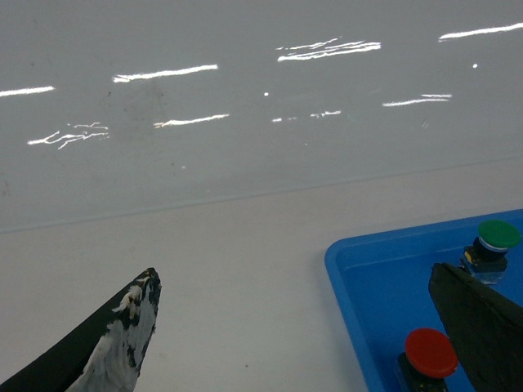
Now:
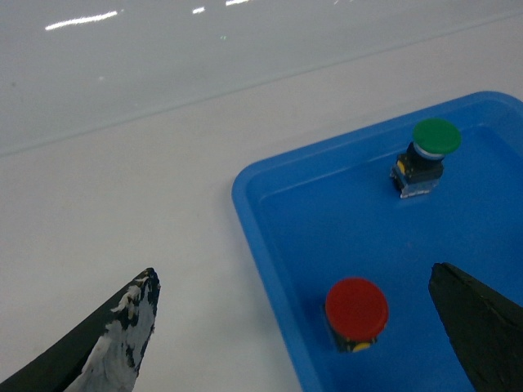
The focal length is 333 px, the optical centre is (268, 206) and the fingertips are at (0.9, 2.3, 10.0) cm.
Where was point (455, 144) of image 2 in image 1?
[516, 240]
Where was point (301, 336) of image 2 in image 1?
[381, 377]
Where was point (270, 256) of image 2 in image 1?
[356, 311]
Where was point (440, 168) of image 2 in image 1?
[504, 262]
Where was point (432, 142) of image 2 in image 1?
[496, 237]
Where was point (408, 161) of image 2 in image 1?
[474, 252]
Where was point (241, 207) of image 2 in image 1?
[332, 272]
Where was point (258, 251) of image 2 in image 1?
[346, 305]
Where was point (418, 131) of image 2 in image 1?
[483, 228]
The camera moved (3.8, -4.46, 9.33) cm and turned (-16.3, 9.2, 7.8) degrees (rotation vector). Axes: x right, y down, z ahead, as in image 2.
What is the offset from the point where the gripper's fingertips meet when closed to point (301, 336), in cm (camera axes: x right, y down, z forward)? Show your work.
Match in image 1: (381, 377)
Lens distortion: small
With the camera's turn undone = (381, 377) rotated by (16.3, -9.2, -7.8) degrees = (330, 255)
Parallax in y = 255 - 336 = -81 px
Pixels from centre = 255 - 206 = 49 px
Depth = (focal length * move down - pixels from centre * move ahead) / parallax = (333 * (-4.46) - 49 * 9.33) / (-81) = (-1485.18 - 457.17) / (-81) = -1942.35 / (-81) = 24.0 cm
Right of the camera = (x - centre x) * depth / focal length = (301 - 268) * 24.0 / 333 = 2.4 cm
Down from the camera = (y - centre y) * depth / focal length = (336 - 206) * 24.0 / 333 = 9.4 cm
From the fingertips = (right, down, depth) - fingertips = (2.4, 9.4, 24.0) - (0.9, 2.3, 10.0) = (1.5, 7.1, 14.0) cm
Between the fingers? no
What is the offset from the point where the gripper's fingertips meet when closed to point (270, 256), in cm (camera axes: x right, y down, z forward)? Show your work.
Match in image 1: (356, 311)
Lens distortion: small
With the camera's turn undone = (356, 311) rotated by (16.3, -9.2, -7.8) degrees = (304, 203)
Parallax in y = 203 - 256 = -53 px
Pixels from centre = 203 - 206 = -3 px
Depth = (focal length * move down - pixels from centre * move ahead) / parallax = (333 * (-4.46) - (-3) * 9.33) / (-53) = (-1485.18 - (-27.99)) / (-53) = -1457.19 / (-53) = 27.5 cm
Right of the camera = (x - centre x) * depth / focal length = (270 - 268) * 27.5 / 333 = 0.2 cm
Down from the camera = (y - centre y) * depth / focal length = (256 - 206) * 27.5 / 333 = 4.1 cm
From the fingertips = (right, down, depth) - fingertips = (0.2, 4.1, 27.5) - (0.9, 2.3, 10.0) = (-0.7, 1.8, 17.5) cm
Between the fingers? no
